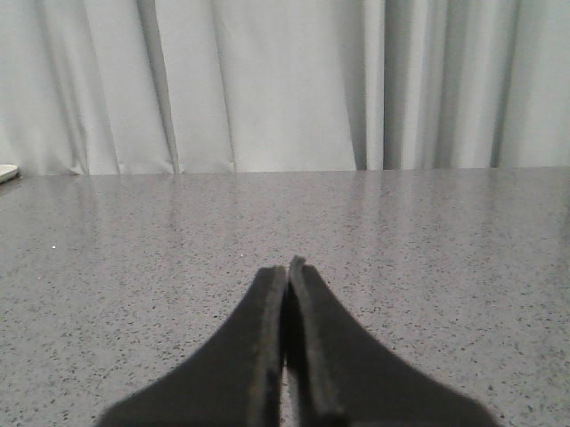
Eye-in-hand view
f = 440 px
What's the length of the vector from the spot at 516,270 to the spot at 451,335? (Unit: centimeters)
=> 12.2
Are the camera and the spot at 389,221 separated by more than 20 centimetres? True or false?
=> true
How far is the spot at 389,61 away from the spot at 364,209? (Unit: centimeters)
=> 28.1
If you measured from the camera, would the spot at 389,61 or the spot at 516,270 be closer?
=> spot at 516,270
Along the viewing direction, how far away is the spot at 364,209? (Unit: centimeters)
=> 51.9
What's the camera depth reading for the spot at 386,149? (Unit: centimeters)
=> 72.1
Figure out whether the spot at 476,175 or the spot at 451,335 is nearer the camera.
=> spot at 451,335
